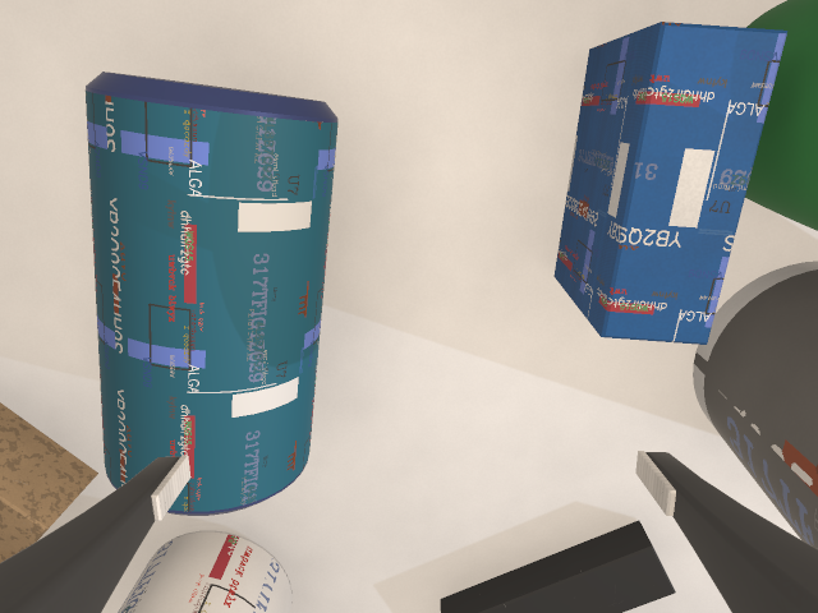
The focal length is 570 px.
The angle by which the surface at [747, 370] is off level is 87 deg.
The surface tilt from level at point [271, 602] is 90 deg.
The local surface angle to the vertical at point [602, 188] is 0 deg.
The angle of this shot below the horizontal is 71 deg.
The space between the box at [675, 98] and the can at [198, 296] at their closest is 7.6 cm.
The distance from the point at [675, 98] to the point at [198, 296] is 12.4 cm.
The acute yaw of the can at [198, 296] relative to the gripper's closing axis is 82 deg.
